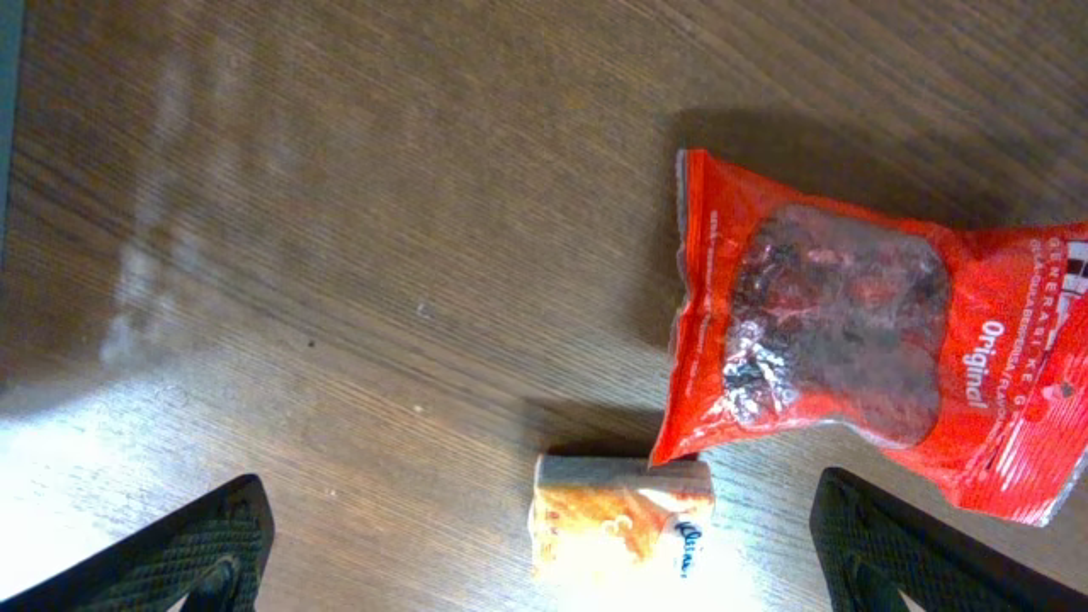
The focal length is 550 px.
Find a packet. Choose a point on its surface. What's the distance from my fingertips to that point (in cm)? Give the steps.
Where the fingertips would meet: at (539, 502), depth ≈ 9.5 cm
Packet: at (621, 512), depth ≈ 22.0 cm
Forward = object depth − fingertip depth = 22.0 − 9.5 = 12.5 cm
Right of the fingertips ≈ 3.1 cm
Down from the fingertips ≈ 4.8 cm
Total distance = √(forward² + right² + down²) = √(12.5² + 3.1² + 4.8²) = 13.7 cm
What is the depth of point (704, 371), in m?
0.188
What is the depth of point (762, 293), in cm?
18.0
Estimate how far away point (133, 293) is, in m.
0.224
